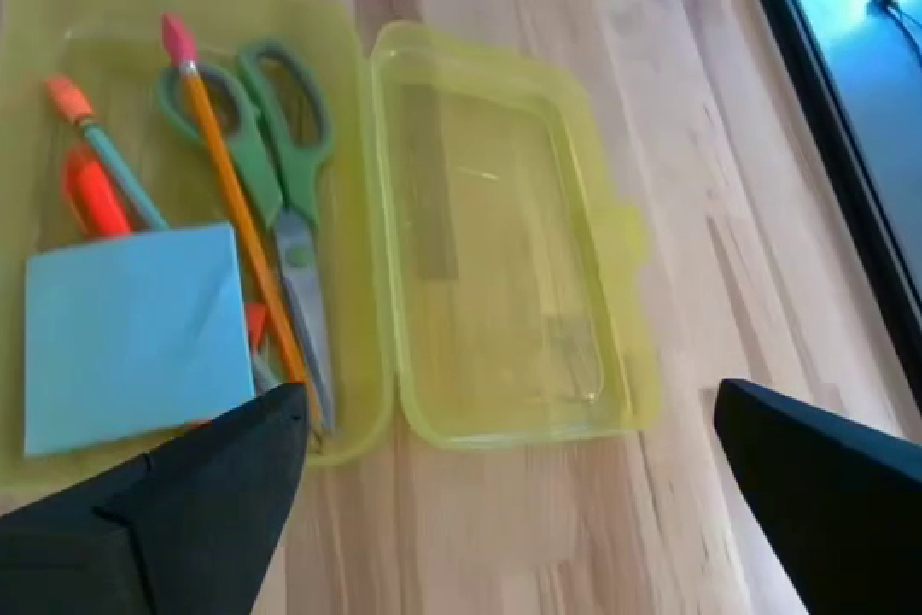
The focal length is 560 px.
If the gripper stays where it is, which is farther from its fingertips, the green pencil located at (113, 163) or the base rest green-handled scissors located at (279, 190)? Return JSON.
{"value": "green pencil"}
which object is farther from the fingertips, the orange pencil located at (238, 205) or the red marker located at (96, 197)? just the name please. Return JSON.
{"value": "red marker"}
